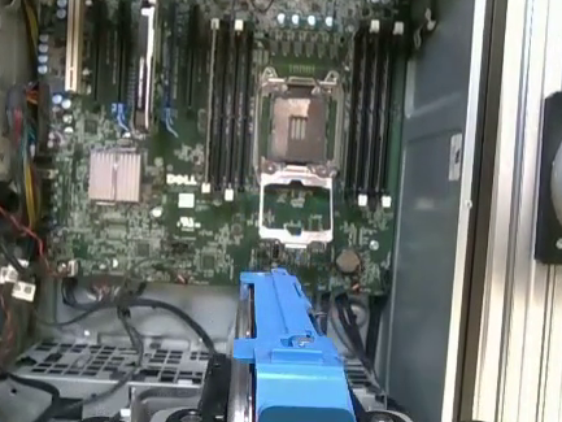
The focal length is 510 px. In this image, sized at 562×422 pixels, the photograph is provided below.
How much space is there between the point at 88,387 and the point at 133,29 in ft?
0.982

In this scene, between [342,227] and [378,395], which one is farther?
[342,227]

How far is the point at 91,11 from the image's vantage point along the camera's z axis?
0.428 metres

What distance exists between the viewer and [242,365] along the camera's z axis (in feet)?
0.386

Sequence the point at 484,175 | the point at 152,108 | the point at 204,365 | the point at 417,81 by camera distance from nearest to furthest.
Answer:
1. the point at 484,175
2. the point at 152,108
3. the point at 204,365
4. the point at 417,81

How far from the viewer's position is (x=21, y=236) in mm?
388

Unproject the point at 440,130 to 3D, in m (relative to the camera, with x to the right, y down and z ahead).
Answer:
(0.115, -0.058, 0.380)

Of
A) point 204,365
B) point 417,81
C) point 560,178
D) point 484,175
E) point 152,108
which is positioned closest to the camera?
point 484,175

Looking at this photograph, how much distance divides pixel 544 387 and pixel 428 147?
28.1 cm

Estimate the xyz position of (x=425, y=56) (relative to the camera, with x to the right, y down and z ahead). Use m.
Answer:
(0.117, -0.126, 0.431)

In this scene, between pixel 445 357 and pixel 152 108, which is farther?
pixel 152 108

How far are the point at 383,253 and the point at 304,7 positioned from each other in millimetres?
228

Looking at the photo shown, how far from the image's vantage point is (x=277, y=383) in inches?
3.80

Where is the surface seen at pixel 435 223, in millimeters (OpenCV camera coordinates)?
(109, 10, 372)

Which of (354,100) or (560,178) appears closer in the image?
(354,100)

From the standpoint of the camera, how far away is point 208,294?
1.509 feet

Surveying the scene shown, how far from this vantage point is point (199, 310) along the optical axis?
0.459 metres

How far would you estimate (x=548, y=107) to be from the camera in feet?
1.631

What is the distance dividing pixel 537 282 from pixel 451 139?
22.9 cm

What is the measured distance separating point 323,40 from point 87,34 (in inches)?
8.07

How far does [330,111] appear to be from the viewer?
455 mm

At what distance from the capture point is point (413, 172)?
43.1cm

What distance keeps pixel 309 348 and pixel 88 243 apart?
37.4 cm
